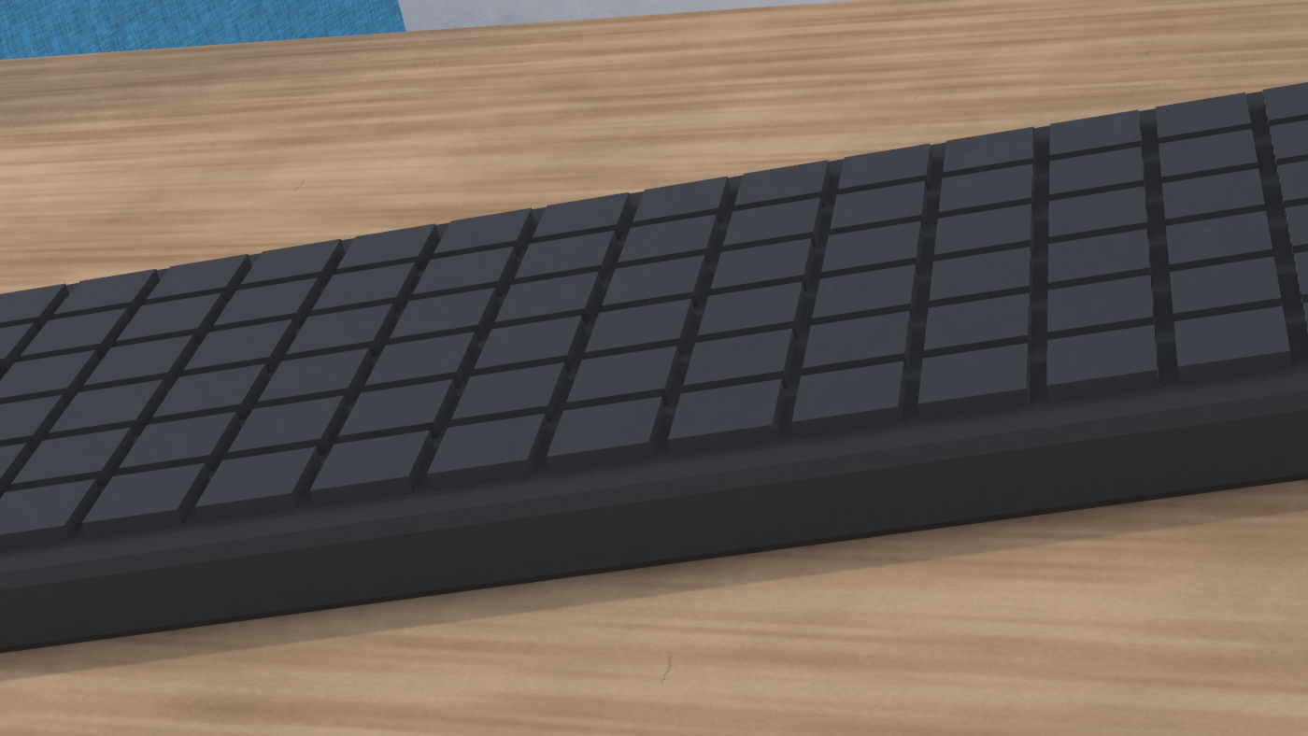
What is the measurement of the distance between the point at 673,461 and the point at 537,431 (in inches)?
0.99

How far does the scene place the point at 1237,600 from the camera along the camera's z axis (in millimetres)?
376

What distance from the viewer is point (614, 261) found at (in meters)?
0.503

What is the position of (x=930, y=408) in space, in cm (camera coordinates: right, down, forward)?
(4.1, 0.6, 41.4)

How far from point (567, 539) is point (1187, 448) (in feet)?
0.303

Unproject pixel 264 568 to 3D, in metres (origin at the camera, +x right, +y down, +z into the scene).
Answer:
(-0.059, 0.031, 0.430)

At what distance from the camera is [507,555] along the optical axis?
42.3 cm

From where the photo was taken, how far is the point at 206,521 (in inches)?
17.26

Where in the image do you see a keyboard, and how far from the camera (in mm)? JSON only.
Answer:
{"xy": [664, 375], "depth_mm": 444}

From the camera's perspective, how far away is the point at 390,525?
42.5 cm

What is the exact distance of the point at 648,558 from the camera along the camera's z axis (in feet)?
1.378

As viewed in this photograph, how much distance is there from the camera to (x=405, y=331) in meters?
0.486

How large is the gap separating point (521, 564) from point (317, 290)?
4.49 inches

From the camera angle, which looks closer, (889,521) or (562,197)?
(889,521)

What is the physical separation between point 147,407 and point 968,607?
16.2 centimetres

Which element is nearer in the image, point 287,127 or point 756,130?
point 756,130

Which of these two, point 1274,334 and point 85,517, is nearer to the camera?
point 1274,334

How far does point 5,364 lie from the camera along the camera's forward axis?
1.702 ft
